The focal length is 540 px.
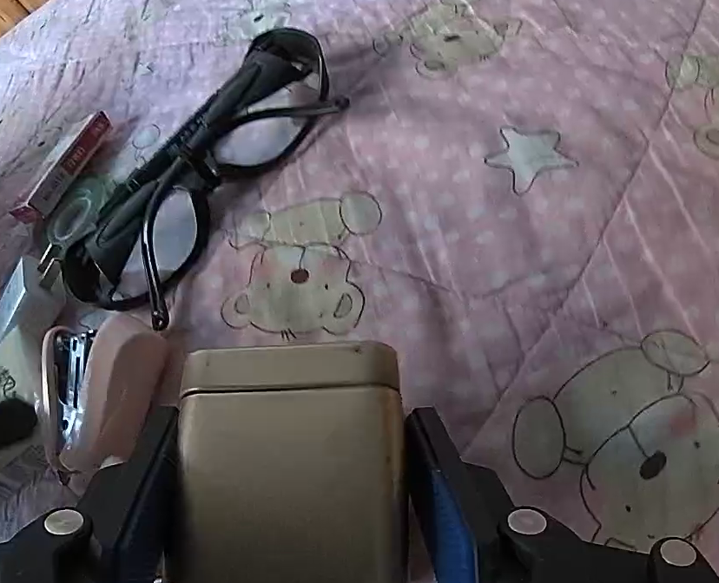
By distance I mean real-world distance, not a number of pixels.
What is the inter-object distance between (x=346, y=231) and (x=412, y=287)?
0.033m

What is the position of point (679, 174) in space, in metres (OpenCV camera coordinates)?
(0.103, -0.036, 0.145)

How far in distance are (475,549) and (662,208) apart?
0.120 metres

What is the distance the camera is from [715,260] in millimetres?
130

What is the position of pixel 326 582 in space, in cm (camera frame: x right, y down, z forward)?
(-0.5, 5.2, 8.6)

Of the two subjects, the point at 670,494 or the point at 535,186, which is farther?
the point at 535,186

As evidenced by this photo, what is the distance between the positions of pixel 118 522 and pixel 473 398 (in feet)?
0.316

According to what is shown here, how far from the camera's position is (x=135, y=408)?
0.168 m

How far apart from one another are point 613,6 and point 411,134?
0.364 ft

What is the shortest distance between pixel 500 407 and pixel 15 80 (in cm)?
53.6

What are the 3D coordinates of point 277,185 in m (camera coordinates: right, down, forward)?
(-0.032, -0.042, 0.205)

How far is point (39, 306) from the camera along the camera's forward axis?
0.199 meters

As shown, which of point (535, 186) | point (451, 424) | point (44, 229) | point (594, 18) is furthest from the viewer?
point (44, 229)

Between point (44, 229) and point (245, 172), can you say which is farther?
point (44, 229)

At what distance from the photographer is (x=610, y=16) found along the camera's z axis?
0.185m

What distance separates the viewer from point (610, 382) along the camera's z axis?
128 mm

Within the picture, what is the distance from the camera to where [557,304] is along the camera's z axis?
0.143 metres

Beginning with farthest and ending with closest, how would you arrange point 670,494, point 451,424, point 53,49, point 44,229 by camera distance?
point 53,49
point 44,229
point 451,424
point 670,494

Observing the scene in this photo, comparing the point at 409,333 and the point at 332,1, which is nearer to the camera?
the point at 409,333

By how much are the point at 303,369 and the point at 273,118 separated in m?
0.152

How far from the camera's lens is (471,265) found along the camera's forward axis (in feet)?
0.522

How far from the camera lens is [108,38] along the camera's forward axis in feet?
1.185

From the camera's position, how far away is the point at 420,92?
0.659ft
